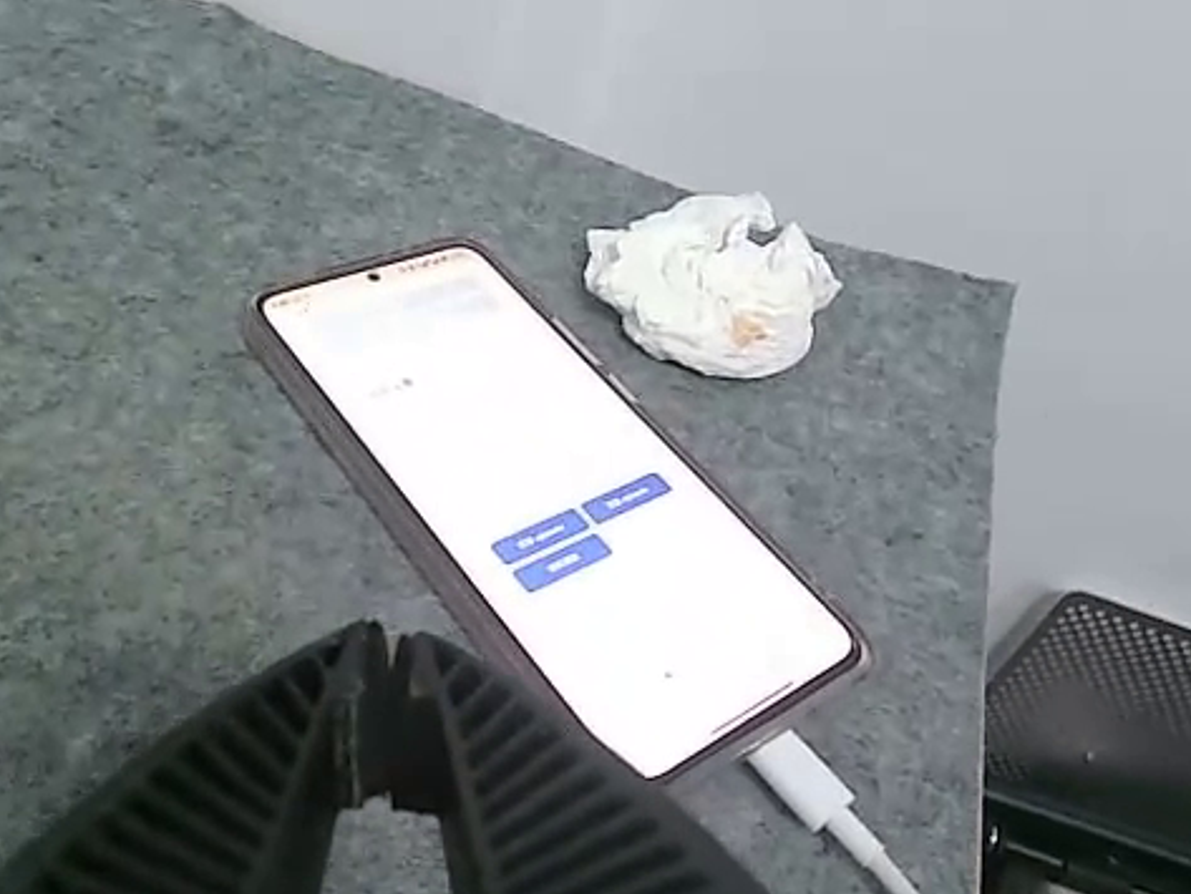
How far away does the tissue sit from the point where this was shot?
about 0.316 m
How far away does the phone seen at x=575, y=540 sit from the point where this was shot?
about 0.252 m
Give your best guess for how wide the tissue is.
about 0.075 m
